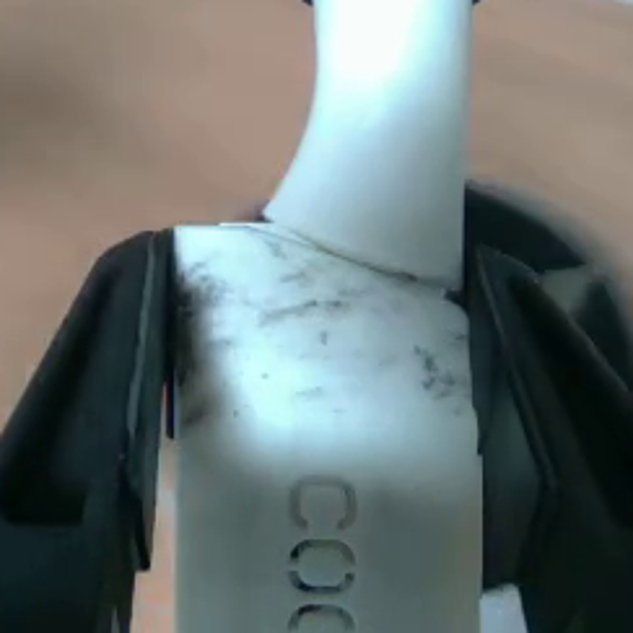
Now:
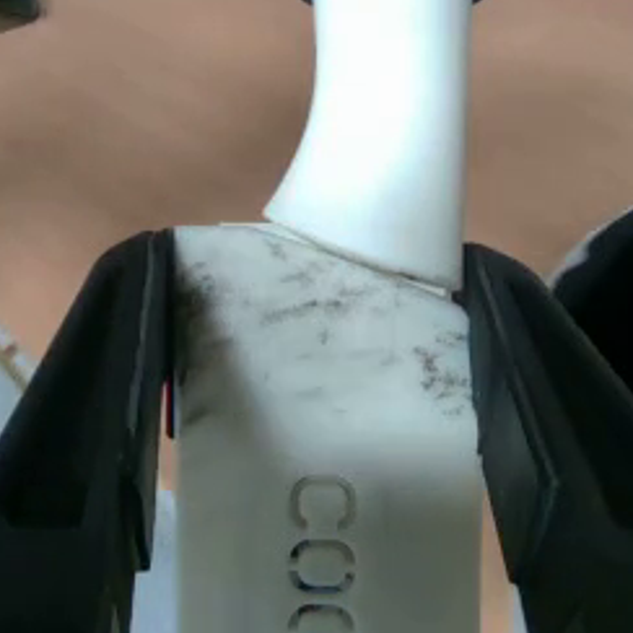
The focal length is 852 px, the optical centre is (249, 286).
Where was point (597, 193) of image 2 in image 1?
hidden
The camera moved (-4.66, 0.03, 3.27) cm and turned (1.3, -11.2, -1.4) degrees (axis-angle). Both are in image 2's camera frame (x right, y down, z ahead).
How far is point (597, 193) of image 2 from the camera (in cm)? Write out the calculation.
Match in image 1: hidden, so can't triangulate
Depth by eye ~ 50.1 cm
